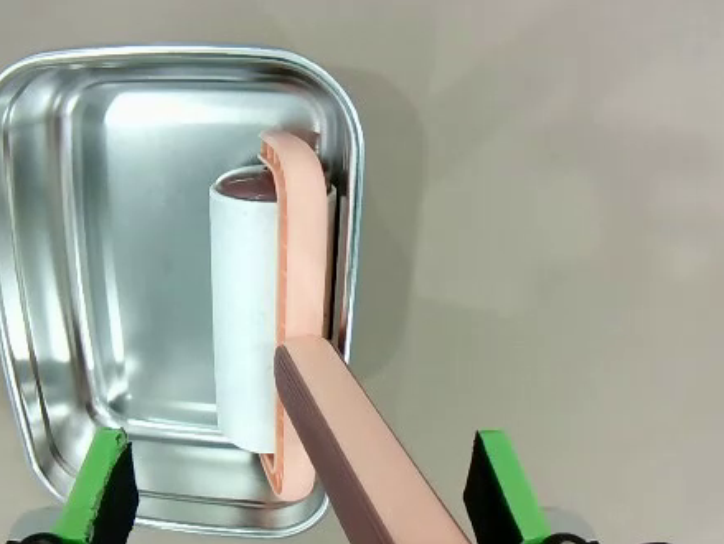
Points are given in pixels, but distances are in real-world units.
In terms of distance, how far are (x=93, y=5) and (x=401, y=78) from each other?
0.412 feet

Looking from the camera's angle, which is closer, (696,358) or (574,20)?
(574,20)

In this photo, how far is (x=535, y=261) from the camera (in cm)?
24.9

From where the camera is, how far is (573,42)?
21.6 centimetres

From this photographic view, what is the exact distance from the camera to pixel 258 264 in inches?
7.38

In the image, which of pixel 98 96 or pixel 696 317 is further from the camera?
pixel 696 317

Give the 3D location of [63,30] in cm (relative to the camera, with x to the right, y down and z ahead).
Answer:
(-11.8, -9.9, 20.6)

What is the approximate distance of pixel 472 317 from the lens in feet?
0.843

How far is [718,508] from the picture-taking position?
1.024ft

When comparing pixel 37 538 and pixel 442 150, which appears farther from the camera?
pixel 442 150

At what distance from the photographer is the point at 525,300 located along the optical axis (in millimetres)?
255

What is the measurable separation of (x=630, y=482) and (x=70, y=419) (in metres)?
0.293

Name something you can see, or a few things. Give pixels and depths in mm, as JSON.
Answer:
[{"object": "lint roller", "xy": [281, 332], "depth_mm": 183}]

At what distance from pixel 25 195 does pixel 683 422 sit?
33.3 cm

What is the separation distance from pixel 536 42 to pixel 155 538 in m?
0.317

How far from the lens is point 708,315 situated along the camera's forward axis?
26.2 cm

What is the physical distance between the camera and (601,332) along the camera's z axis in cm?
26.2

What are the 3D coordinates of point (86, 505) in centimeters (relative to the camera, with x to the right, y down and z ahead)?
(-5.2, 4.4, 9.9)
